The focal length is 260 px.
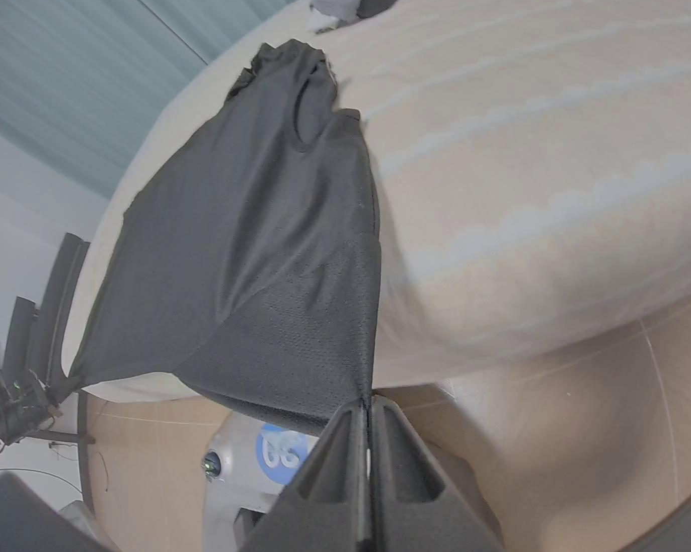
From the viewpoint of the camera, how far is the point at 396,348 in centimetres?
16.2

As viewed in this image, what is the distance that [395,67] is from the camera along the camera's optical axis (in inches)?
8.44

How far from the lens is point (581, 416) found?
12.76 inches

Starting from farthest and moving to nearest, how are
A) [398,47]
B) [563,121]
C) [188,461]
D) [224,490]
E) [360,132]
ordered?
[188,461] → [224,490] → [398,47] → [360,132] → [563,121]

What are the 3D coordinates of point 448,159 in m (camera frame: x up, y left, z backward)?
(0.072, -0.063, -0.146)

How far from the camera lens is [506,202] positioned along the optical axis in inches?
4.79

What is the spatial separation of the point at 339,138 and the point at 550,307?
0.611 ft

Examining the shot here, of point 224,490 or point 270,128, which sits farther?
point 224,490

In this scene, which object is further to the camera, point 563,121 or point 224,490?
point 224,490

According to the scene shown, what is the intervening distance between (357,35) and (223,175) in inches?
10.77

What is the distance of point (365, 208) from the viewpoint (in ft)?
0.493

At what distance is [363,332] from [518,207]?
4.06 inches

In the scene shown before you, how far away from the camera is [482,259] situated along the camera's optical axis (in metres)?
0.125

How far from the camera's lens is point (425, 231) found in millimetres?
141

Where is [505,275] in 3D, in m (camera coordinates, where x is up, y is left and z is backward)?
(0.000, -0.083, -0.122)

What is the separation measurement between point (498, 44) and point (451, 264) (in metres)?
0.220

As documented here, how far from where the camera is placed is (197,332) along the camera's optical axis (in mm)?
222

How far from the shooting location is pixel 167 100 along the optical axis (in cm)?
135.7

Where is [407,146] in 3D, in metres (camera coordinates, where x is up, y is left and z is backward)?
(0.090, -0.043, -0.165)

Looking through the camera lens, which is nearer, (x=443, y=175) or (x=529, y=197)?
(x=529, y=197)

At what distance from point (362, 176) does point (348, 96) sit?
134mm

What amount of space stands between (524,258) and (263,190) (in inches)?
7.93

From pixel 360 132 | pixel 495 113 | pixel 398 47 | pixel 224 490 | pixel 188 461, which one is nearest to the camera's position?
pixel 495 113
